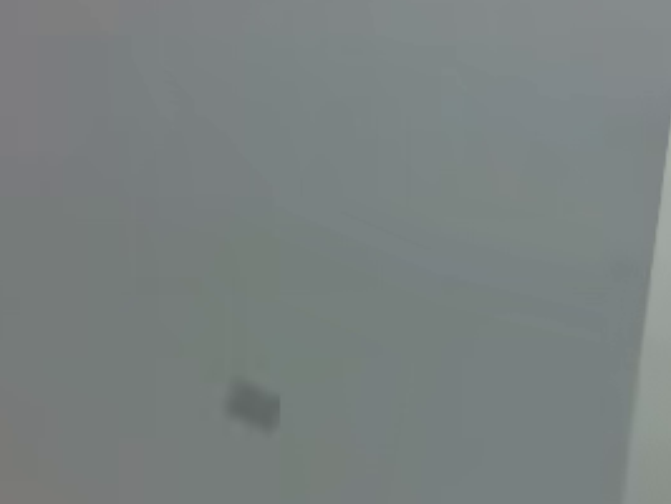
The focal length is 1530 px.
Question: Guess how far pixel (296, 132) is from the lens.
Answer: ~86.2 centimetres.

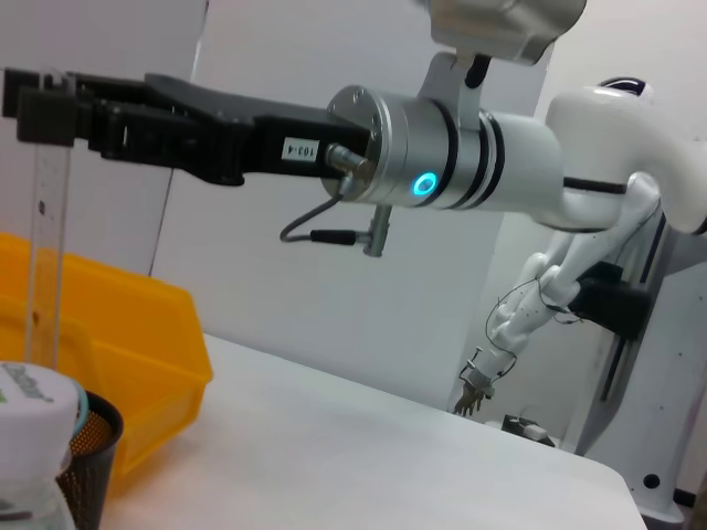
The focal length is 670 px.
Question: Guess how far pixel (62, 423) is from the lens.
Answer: ~16.6 centimetres.

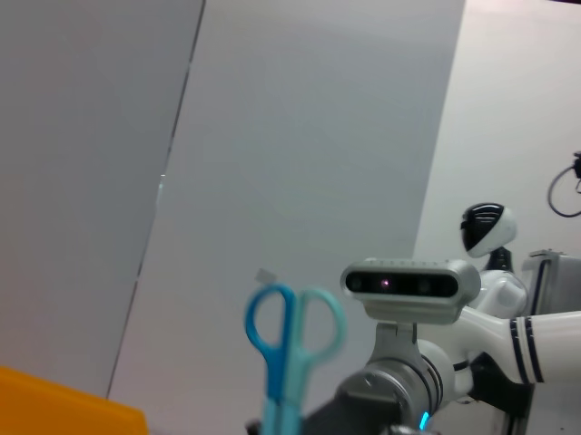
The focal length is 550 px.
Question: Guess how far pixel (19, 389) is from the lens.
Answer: ~55.0 centimetres.

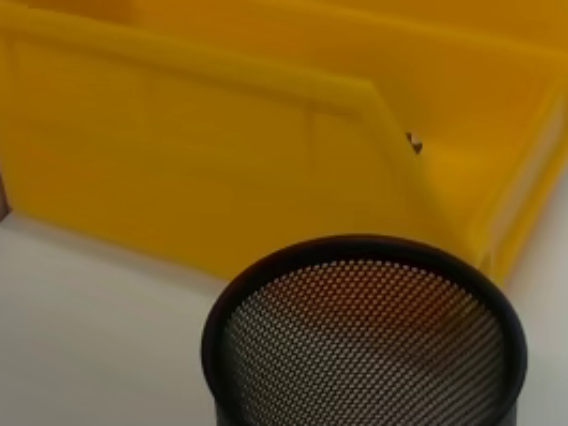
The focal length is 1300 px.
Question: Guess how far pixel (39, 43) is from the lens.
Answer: ~46.9 centimetres.

